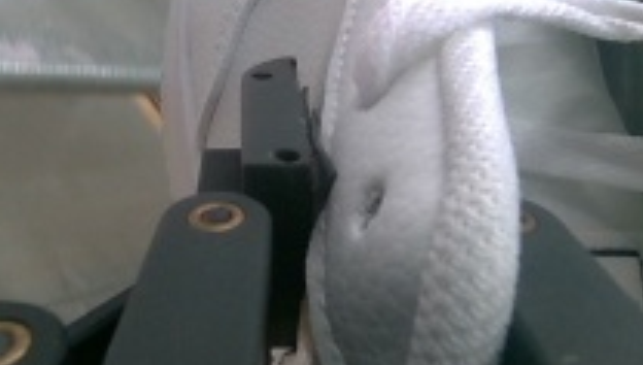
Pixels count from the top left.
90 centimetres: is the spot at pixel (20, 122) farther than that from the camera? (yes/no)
No.

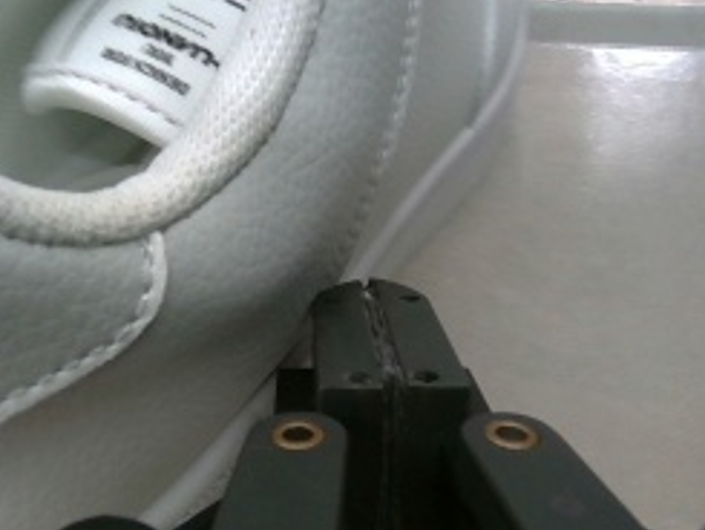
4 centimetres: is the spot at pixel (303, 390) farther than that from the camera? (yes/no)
Yes.

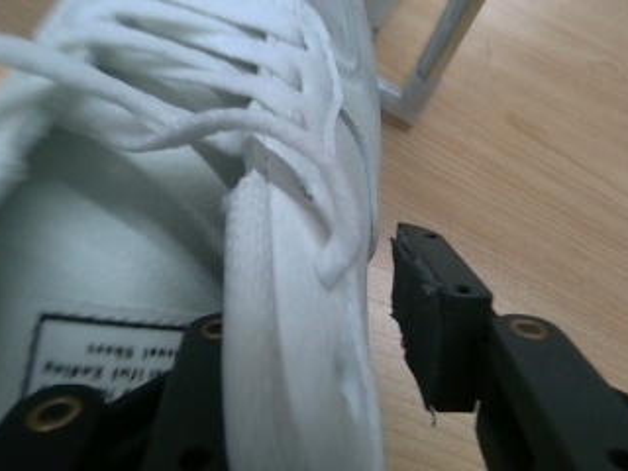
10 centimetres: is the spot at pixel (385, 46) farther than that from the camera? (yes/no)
Yes.

